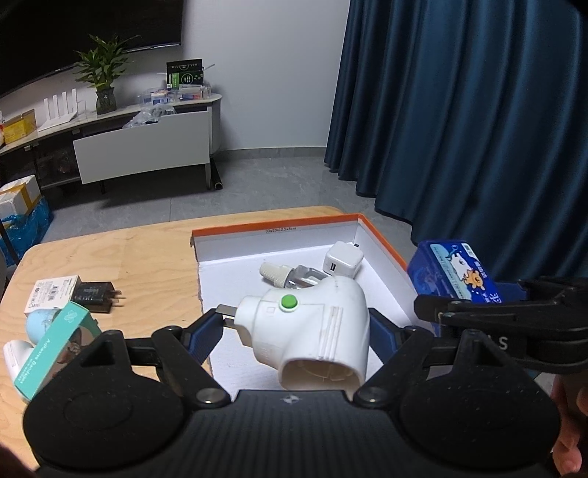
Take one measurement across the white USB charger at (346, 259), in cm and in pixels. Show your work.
Real size ≈ 4.3 cm
Edges: (325, 255), (361, 263)
Apparent size = √((361 − 325)² + (263 − 255)²) = 37 px
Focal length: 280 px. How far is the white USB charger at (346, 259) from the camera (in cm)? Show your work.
Depth = focal length × real size ÷ apparent size = 280 × 4.3 ÷ 37 = 32.5 cm
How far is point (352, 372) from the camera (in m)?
0.101
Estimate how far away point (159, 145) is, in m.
0.939
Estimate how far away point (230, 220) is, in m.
0.412
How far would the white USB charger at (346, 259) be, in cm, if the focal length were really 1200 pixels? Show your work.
Depth = focal length × real size ÷ apparent size = 1200 × 4.3 ÷ 37 = 139.5 cm
